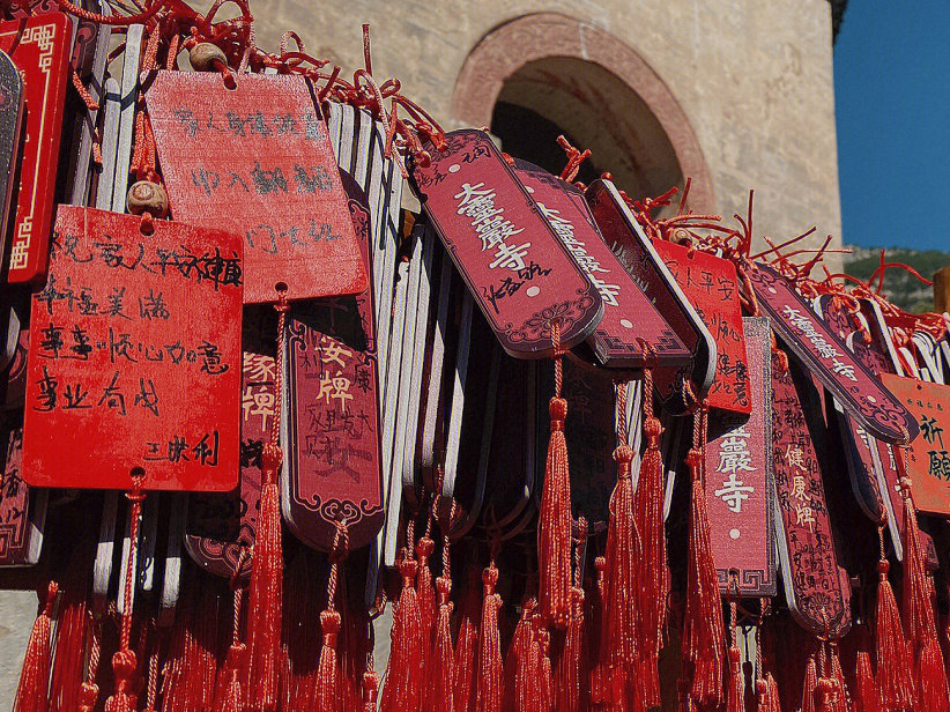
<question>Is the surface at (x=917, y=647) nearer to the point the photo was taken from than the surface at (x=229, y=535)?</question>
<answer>No.</answer>
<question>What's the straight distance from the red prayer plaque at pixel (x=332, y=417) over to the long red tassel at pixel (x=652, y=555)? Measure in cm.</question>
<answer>About 12.6 centimeters.</answer>
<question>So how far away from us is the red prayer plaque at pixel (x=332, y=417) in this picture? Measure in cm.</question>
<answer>About 44.9 centimeters.</answer>
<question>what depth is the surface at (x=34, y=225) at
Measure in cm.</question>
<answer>About 41.0 centimeters.</answer>
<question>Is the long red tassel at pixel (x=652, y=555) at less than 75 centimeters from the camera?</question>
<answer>Yes.</answer>
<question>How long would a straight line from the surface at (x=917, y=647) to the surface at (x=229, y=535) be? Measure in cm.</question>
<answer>About 34.0 centimeters.</answer>
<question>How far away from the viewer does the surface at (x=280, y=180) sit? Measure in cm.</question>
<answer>About 46.0 centimeters.</answer>
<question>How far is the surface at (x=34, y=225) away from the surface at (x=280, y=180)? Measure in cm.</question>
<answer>About 8.7 centimeters.</answer>
